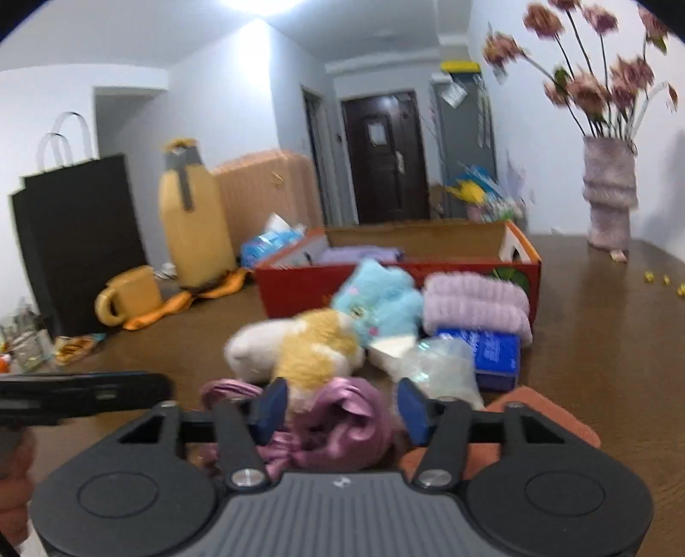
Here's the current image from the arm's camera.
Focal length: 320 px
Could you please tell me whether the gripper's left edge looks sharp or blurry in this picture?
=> The part of the gripper at the far left edge looks blurry.
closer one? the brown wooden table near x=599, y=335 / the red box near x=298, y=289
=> The brown wooden table
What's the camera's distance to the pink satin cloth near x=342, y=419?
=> 16.1 cm
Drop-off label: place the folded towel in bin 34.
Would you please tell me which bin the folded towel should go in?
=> Bin 34
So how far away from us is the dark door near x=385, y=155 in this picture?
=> 427.4 cm
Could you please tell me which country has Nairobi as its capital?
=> Kenya
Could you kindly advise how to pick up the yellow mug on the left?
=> Grasp it gently by its handle
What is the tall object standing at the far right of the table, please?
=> A vase of flowers
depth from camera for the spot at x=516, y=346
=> 22.5 cm
